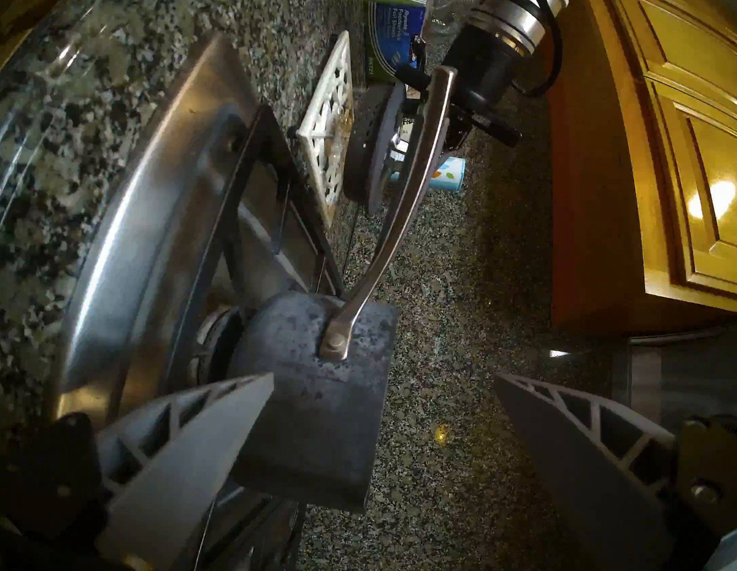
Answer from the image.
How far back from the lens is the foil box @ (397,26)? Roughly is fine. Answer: ~48 cm
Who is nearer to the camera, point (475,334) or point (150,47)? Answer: point (150,47)
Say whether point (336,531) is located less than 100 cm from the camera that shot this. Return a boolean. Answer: true
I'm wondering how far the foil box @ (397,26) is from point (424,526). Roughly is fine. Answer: ~87 cm
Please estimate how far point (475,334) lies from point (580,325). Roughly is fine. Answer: ~21 cm
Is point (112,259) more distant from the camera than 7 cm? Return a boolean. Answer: true
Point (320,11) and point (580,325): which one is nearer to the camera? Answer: point (320,11)
